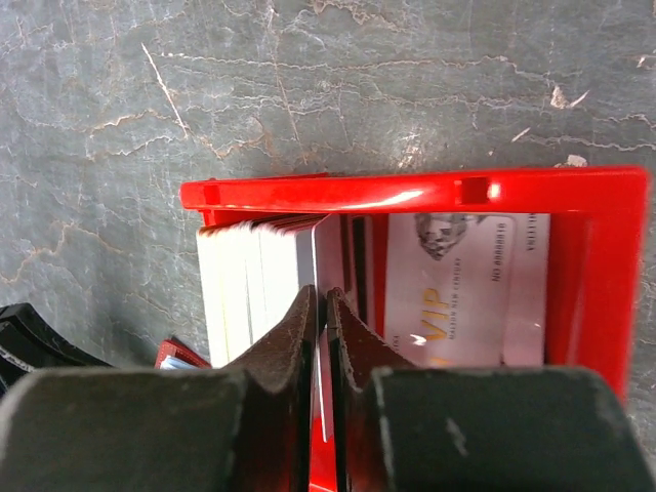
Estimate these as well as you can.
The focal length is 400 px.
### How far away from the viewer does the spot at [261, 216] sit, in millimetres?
174

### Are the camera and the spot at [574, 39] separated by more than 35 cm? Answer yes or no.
No

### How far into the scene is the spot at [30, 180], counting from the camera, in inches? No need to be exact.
14

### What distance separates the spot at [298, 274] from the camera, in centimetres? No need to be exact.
15

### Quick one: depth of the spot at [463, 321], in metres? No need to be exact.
0.16

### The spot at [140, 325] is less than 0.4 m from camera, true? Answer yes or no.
Yes

